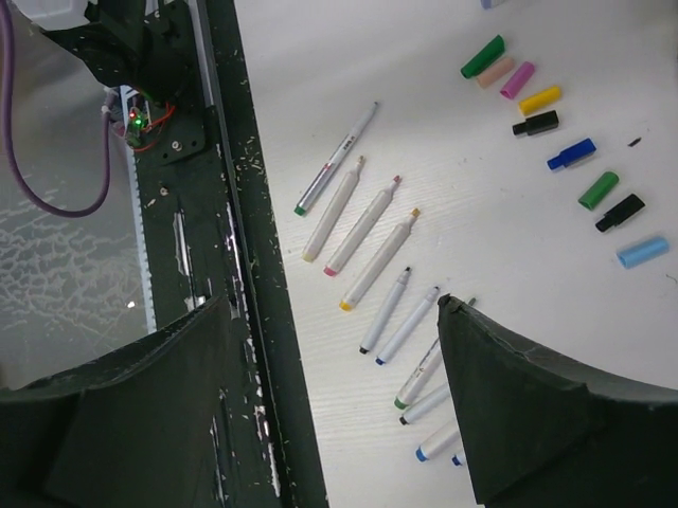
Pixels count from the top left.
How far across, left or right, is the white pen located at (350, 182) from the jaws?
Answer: right 13 mm
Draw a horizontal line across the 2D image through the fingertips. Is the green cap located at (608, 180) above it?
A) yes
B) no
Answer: A) yes
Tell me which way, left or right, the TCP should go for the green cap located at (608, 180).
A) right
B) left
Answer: A) right
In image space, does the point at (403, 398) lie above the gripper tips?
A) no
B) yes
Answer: A) no
